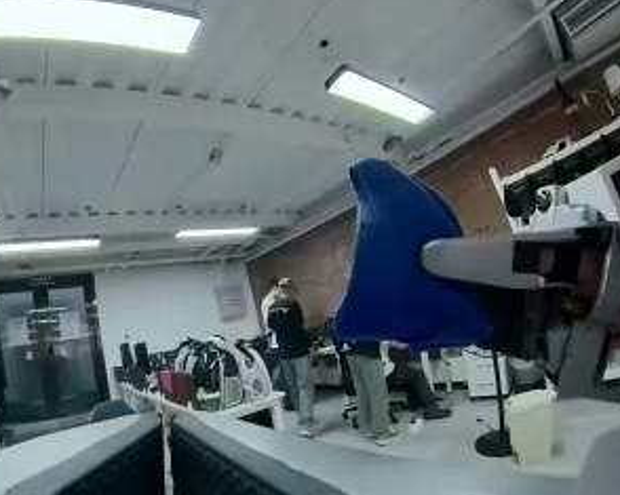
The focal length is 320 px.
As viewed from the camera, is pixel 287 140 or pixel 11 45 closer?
pixel 11 45

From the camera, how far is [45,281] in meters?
3.571

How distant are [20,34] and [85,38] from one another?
0.862ft

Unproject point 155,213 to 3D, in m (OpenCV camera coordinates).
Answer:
(-1.896, -0.452, 3.664)

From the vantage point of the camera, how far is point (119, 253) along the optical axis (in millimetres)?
4049

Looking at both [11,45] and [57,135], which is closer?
[11,45]

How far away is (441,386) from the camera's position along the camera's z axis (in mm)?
3973

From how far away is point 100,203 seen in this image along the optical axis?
2.894m

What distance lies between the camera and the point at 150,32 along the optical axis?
1056 millimetres

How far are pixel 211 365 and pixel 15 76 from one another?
2214 mm

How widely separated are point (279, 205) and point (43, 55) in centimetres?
385.9

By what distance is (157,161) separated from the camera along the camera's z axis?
8.677ft

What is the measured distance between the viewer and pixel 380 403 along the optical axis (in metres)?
2.888

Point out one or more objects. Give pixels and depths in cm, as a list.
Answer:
- cloth [399, 266]: 21.9 cm

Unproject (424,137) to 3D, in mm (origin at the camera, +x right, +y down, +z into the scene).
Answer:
(1437, -1292, 4040)

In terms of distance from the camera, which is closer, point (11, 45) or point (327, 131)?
point (11, 45)

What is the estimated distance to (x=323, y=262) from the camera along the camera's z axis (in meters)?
5.043

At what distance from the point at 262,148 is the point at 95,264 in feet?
9.497
